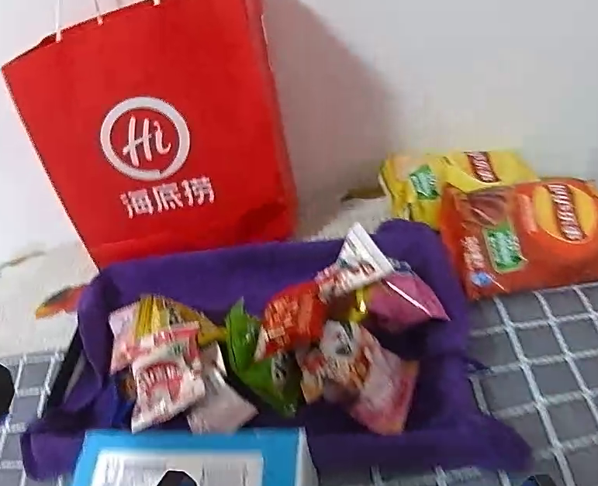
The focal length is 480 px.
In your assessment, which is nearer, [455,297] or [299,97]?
[455,297]

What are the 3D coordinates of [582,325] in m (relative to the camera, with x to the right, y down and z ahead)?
(0.238, 0.060, 0.350)

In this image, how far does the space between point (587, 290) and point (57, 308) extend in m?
0.551

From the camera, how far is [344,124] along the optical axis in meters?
0.533

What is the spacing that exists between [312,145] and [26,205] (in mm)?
376

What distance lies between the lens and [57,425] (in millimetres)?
324

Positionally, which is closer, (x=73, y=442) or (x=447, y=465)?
(x=447, y=465)

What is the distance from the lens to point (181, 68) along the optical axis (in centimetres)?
37.0

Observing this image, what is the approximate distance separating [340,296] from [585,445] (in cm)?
20.9

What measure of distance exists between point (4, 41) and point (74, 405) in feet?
1.312

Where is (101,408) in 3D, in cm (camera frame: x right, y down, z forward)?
(-17.0, 13.0, 36.2)

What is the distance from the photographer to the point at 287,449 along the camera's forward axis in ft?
0.824

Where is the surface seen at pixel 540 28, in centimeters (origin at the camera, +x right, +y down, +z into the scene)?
(25.5, -25.9, 45.4)

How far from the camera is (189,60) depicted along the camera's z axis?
1.204 ft

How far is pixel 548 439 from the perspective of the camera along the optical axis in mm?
275

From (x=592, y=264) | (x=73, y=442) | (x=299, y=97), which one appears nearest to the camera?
(x=73, y=442)

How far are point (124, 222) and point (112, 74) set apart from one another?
0.156 metres

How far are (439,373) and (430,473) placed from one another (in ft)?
0.228

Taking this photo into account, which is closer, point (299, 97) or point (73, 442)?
point (73, 442)

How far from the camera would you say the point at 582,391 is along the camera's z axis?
30.0cm

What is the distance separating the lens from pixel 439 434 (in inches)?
10.41

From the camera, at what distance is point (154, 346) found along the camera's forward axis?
1.149 feet

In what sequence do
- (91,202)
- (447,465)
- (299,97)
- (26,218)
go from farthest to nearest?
(26,218), (299,97), (91,202), (447,465)
